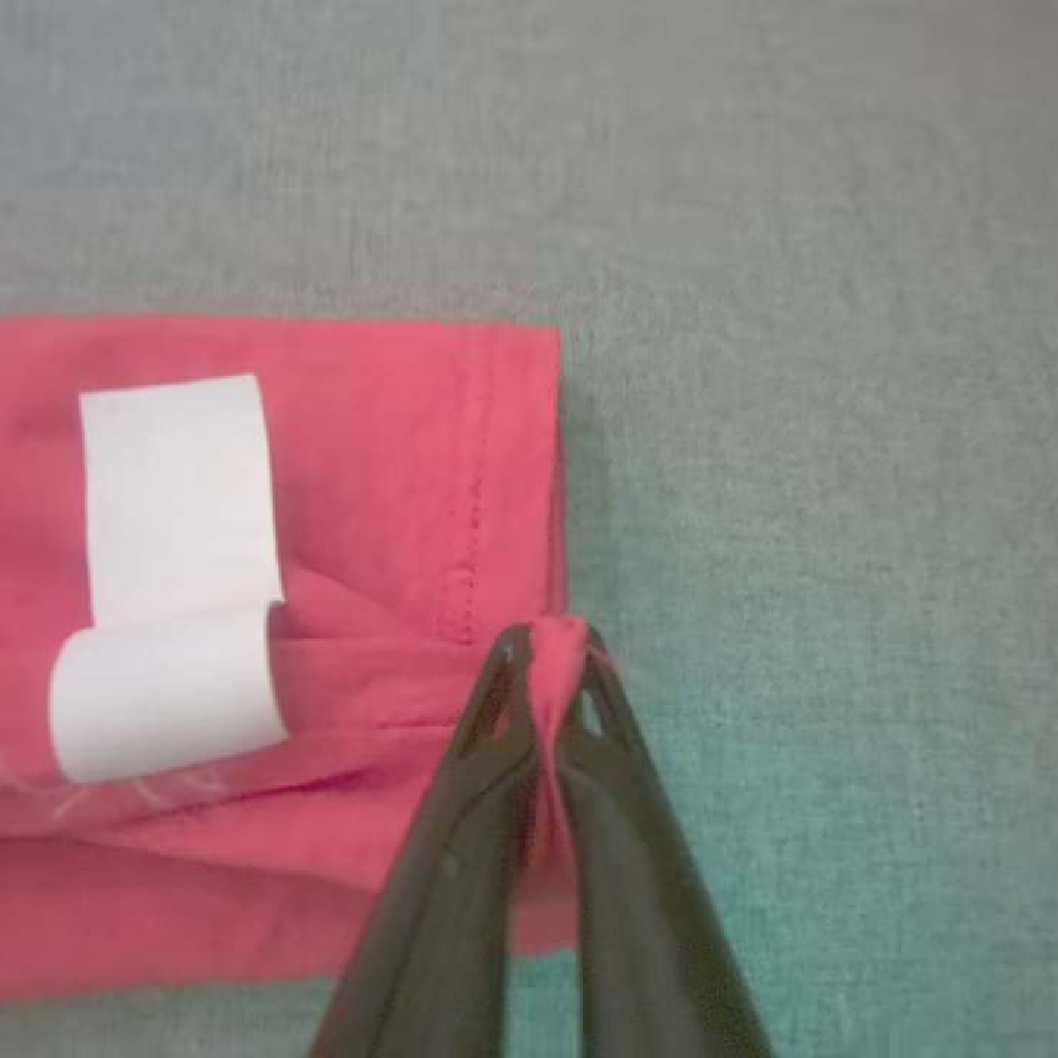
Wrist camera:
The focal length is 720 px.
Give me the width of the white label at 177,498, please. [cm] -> 2.6 cm.
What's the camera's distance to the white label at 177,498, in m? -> 0.101 m.
